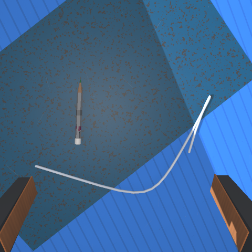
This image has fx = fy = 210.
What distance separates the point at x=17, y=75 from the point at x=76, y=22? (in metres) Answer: It comes to 0.111m.
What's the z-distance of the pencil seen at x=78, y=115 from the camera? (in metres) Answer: 0.296m.
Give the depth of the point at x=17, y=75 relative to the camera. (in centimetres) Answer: 29.2cm from the camera.
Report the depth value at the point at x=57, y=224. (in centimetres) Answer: Close to 31.6cm.
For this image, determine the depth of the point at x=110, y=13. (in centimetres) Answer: Roughly 29.4cm from the viewpoint.
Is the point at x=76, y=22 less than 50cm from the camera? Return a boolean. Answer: True
